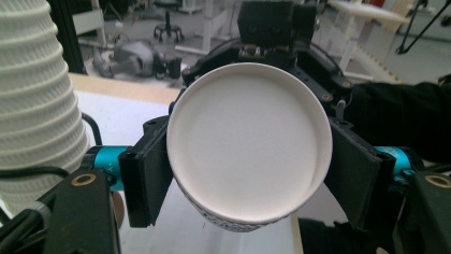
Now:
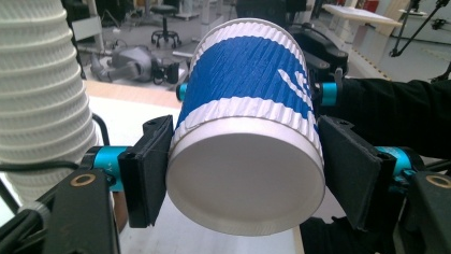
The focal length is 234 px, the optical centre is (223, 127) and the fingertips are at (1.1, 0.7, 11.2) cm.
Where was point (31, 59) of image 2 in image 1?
[8, 58]
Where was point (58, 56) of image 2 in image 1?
[39, 54]
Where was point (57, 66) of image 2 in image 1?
[39, 65]
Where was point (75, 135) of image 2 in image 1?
[62, 138]
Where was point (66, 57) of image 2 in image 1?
[49, 55]
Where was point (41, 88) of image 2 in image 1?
[28, 88]
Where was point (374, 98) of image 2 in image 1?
[380, 106]
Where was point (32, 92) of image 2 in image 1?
[19, 91]
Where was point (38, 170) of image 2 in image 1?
[22, 176]
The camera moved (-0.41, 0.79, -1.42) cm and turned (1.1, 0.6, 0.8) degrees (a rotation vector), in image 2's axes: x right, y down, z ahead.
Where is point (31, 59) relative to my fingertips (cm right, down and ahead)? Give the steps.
Match in image 1: (8, 58)
Lens distortion: small
With the camera's turn undone = (8, 58) rotated by (-1.1, -0.6, -0.8) degrees = (4, 65)
Shift in x = 4 - 31 = -27 px
Pixels from centre = 4 - 223 = -219 px
Depth = (focal length × move right - pixels from centre × move ahead) / shift = (234 × (-0.41) - (-219) × (-1.42)) / (-27) = (-95.94 - 310.98) / (-27) = -406.92 / (-27) = 15.1 cm
Right of the camera ≈ -12.6 cm
Down from the camera ≈ -4.5 cm
Offset = (right, down, depth) - fingertips = (-12.6, -4.5, 15.1) - (1.1, 0.7, 11.2) = (-13.7, -5.2, 3.9) cm
Between the fingers? no
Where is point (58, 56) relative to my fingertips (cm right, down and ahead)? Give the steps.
Match in image 1: (39, 54)
Lens distortion: small
With the camera's turn undone = (39, 54) rotated by (-1.1, -0.6, -0.8) degrees = (35, 61)
Shift in x = 35 - 58 = -23 px
Pixels from centre = 35 - 223 = -188 px
Depth = (focal length × move right - pixels from centre × move ahead) / shift = (234 × (-0.41) - (-188) × (-1.42)) / (-23) = (-95.94 - 266.96) / (-23) = -362.9 / (-23) = 15.8 cm
Right of the camera ≈ -11.3 cm
Down from the camera ≈ -4.9 cm
Offset = (right, down, depth) - fingertips = (-11.3, -4.9, 15.8) - (1.1, 0.7, 11.2) = (-12.4, -5.6, 4.6) cm
Between the fingers? no
